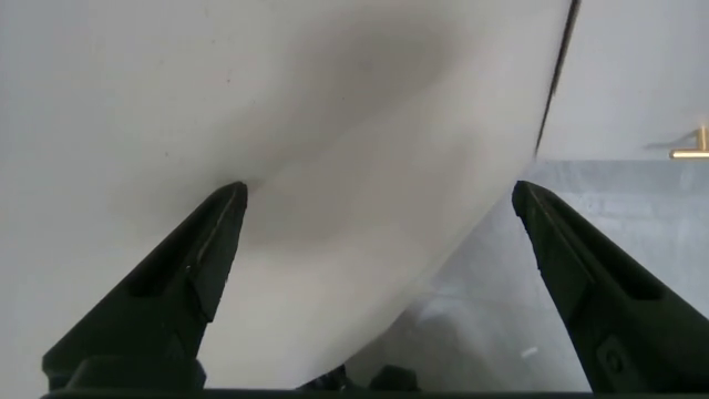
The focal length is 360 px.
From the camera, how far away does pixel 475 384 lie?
23.91 inches

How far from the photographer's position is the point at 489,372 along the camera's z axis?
60.3cm

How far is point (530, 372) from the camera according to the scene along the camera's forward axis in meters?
0.57

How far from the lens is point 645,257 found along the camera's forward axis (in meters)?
0.55

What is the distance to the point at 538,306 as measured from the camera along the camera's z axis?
58.5 cm
